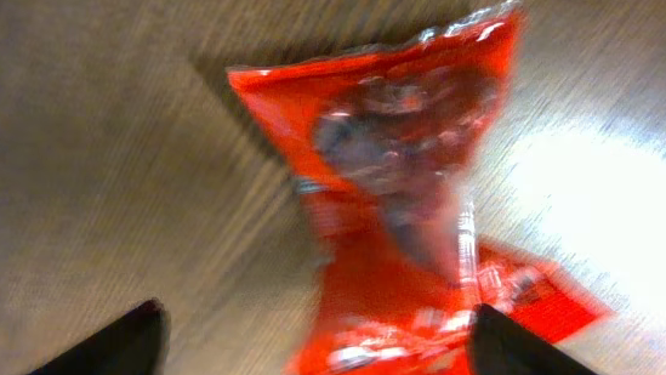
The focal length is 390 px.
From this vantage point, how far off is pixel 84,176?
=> 179 millimetres
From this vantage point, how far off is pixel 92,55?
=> 166 millimetres
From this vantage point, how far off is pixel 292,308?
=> 199 millimetres
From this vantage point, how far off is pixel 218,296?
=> 197 millimetres
